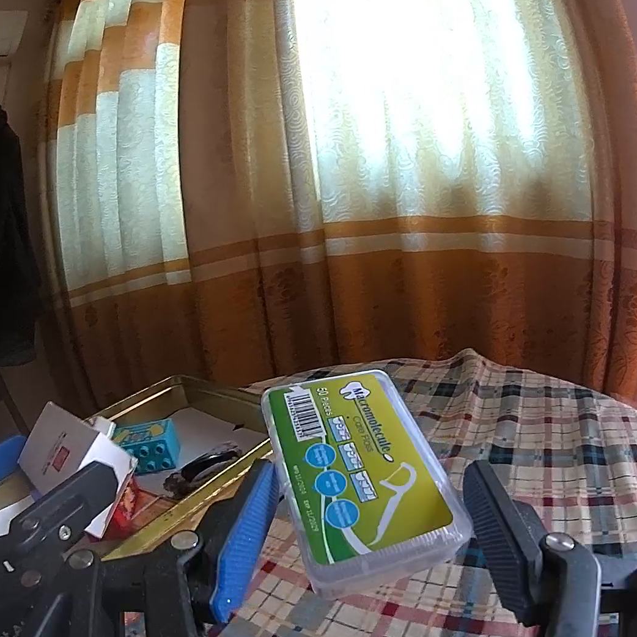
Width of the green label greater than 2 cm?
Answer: Yes.
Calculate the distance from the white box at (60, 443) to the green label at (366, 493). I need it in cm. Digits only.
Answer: 13.7
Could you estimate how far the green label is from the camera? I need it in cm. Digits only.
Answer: 10.7
